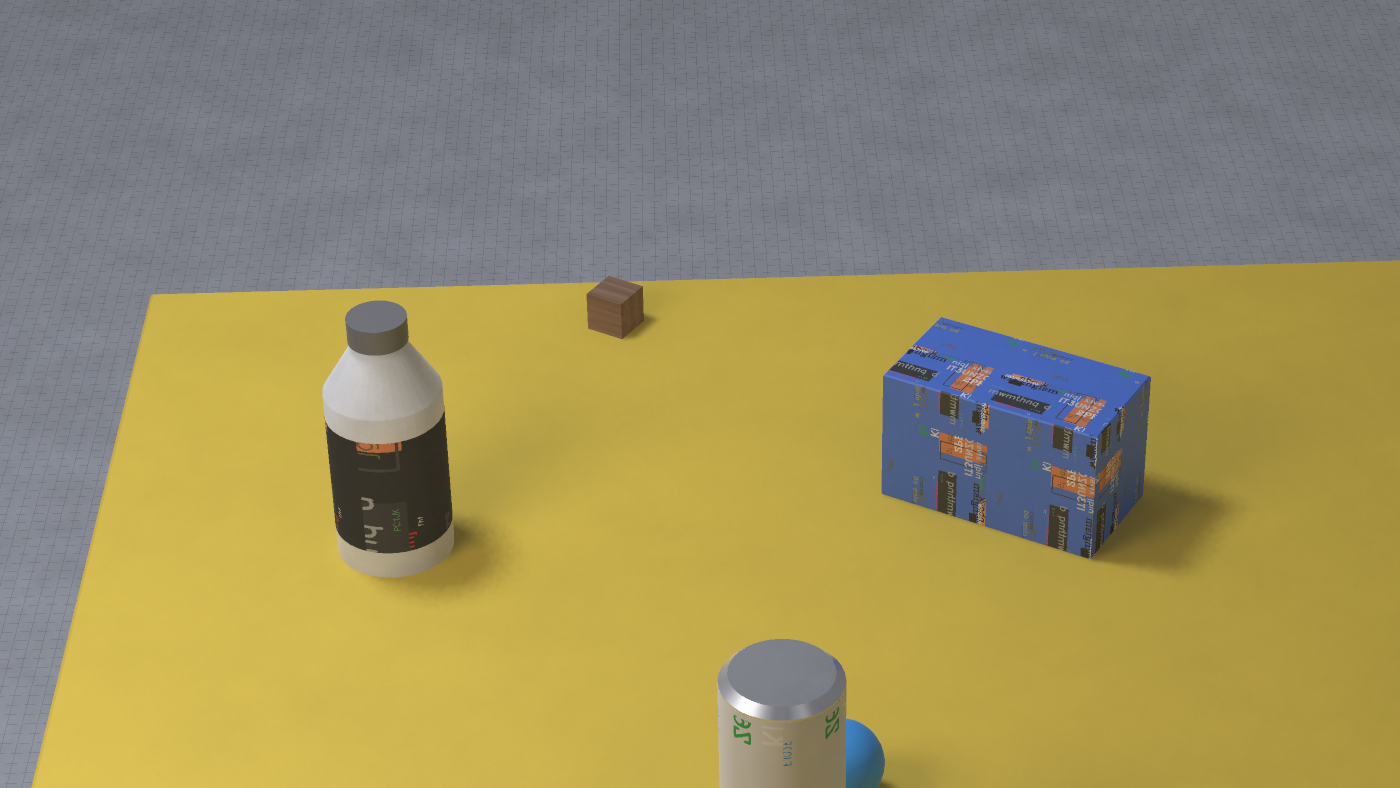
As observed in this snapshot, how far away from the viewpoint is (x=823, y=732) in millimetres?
1289

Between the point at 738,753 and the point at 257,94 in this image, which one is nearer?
the point at 738,753

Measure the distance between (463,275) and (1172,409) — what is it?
144.6 centimetres

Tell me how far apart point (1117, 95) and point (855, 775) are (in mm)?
2026

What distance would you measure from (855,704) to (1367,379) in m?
0.399

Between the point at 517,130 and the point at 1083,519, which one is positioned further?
the point at 517,130

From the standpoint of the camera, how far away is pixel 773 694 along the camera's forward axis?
1286 mm

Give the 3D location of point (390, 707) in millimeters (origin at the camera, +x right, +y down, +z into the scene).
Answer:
(-147, 149, 1498)

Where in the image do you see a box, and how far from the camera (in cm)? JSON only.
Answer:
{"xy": [1015, 436], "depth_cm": 157.1}

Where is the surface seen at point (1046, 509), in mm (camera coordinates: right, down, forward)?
(174, 58, 1584)

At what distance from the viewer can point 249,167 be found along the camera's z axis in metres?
3.245

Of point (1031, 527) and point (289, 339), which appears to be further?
point (289, 339)

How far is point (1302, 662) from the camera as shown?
1513mm

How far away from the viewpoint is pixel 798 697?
128.4cm

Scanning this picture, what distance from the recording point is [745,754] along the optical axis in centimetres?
129.4

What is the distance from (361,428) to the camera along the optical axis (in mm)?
1537

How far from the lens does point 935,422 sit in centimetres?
159.4

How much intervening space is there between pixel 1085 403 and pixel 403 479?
0.340 meters
